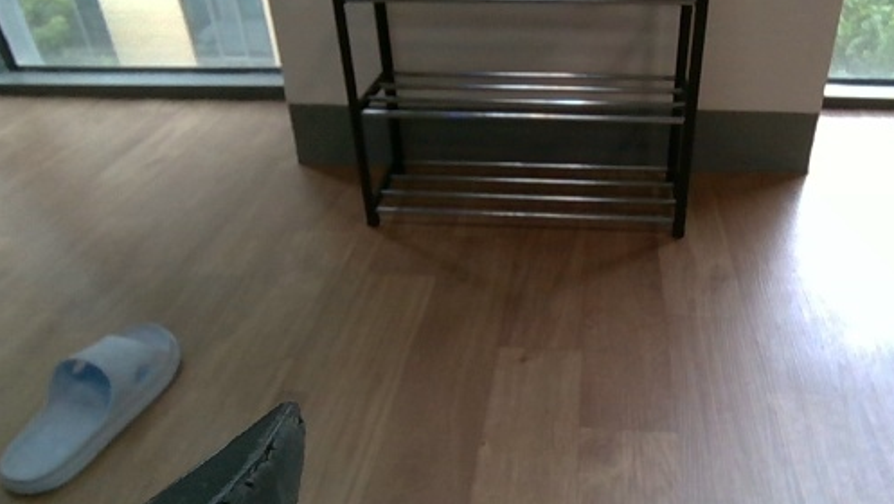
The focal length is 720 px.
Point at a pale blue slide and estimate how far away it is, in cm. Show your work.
Location: (108, 380)
Endpoints: (4, 482), (162, 327)
Span in the image = sqrt((162 - 4)^2 + (482 - 327)^2) = 221 px
Actual span ≈ 23.0 cm
Distance from the camera = focal length * actual span / span in the image = 720 * 23.0 / 221 = 74.9 cm
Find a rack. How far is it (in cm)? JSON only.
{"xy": [644, 195], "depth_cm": 124.1}
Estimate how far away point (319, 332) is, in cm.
92.3
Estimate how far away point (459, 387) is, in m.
0.834
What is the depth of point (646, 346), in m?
0.896
